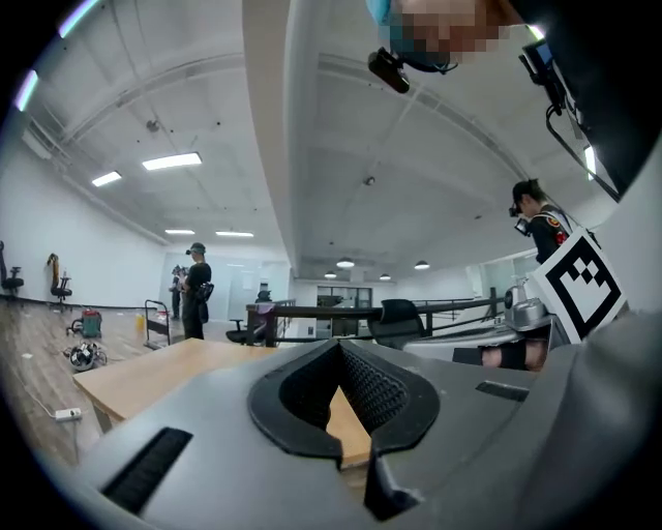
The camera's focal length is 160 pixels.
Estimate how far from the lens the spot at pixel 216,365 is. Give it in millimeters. It's about 554 mm away.
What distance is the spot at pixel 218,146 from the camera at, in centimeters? I'd say 209.1 cm.
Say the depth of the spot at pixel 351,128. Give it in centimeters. Its depth is about 194.6 cm.
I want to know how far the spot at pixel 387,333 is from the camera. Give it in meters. It's roughly 1.027 m from the lens.
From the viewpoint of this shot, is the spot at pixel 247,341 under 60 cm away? No
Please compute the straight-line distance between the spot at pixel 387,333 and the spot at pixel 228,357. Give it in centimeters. It comes to 102.1 cm.
